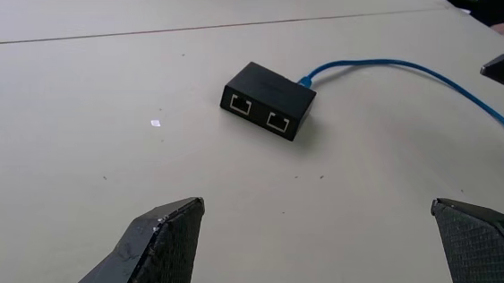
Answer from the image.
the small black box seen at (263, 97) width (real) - 5 centimetres
